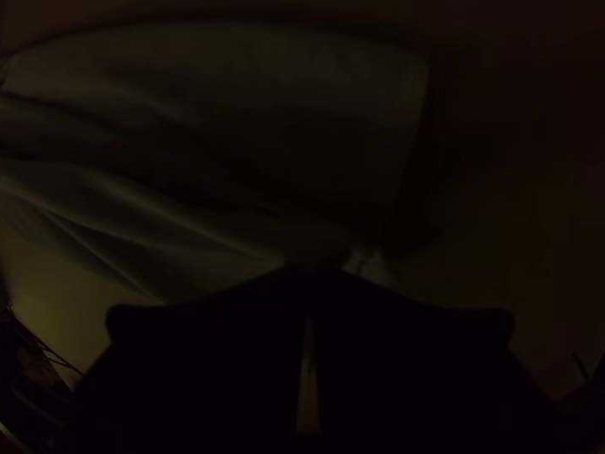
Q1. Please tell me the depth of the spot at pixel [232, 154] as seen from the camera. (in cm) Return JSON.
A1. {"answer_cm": 11.2}

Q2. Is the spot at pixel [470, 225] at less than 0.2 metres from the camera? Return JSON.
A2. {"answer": true}

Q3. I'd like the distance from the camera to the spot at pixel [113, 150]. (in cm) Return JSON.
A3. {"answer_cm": 11.6}

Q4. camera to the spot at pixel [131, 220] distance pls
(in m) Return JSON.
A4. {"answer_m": 0.132}

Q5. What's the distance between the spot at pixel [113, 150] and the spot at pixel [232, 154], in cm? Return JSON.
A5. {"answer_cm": 6.5}

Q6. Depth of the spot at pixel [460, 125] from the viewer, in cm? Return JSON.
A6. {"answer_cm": 11.7}

